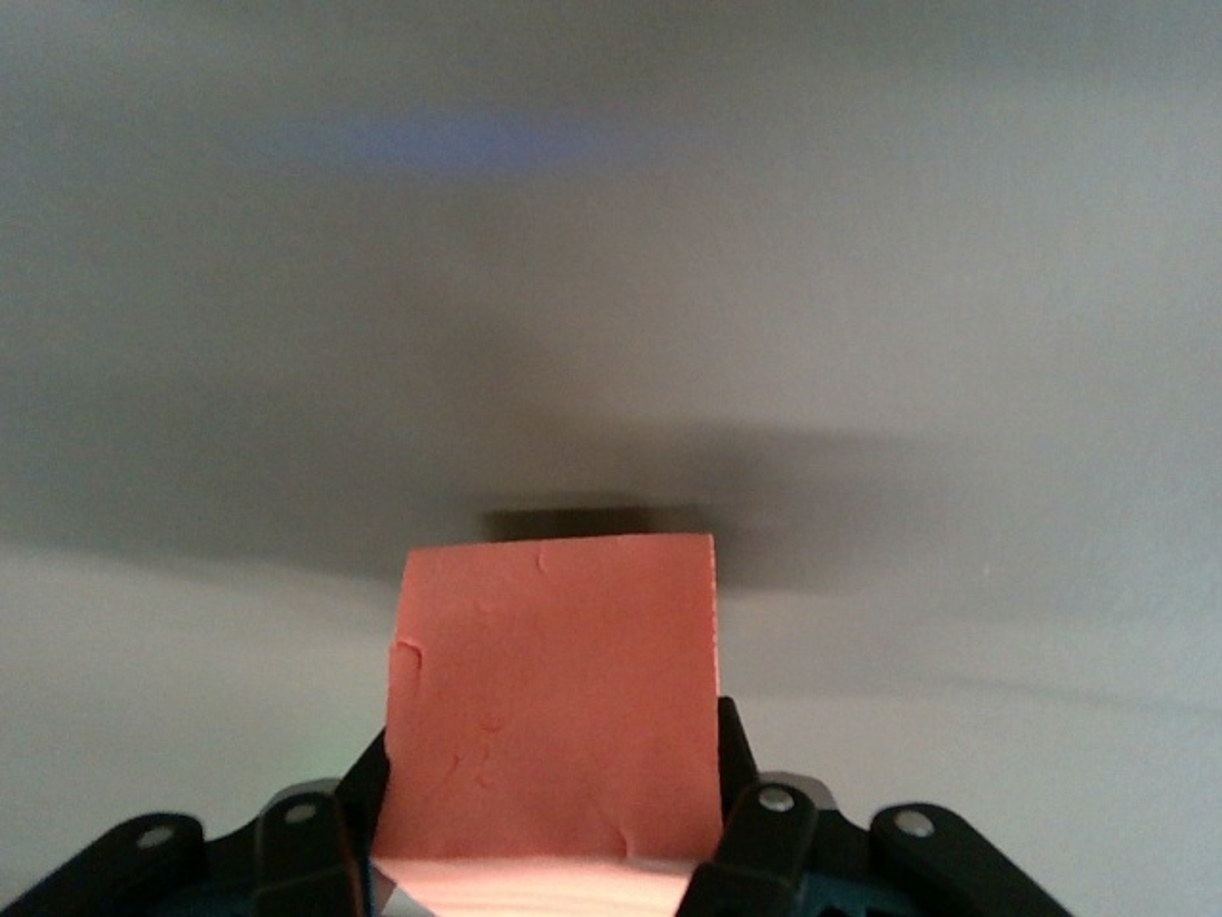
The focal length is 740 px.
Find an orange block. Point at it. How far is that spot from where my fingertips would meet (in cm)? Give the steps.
Where the fingertips would meet: at (567, 730), depth: about 16.4 cm
Orange block: at (554, 705), depth: about 13.2 cm
Ahead = object depth - fingertip depth = 13.2 - 16.4 = -3.2 cm
Right of the fingertips: about 0.0 cm
Down from the fingertips: about -1.6 cm
Straight-line distance = sqrt(ahead^2 + right^2 + down^2) = sqrt((-3.2)^2 + 0.0^2 + (-1.6)^2) = 3.6 cm
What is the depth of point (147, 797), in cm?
31.6
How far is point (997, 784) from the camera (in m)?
0.234
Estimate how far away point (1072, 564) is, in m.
0.156
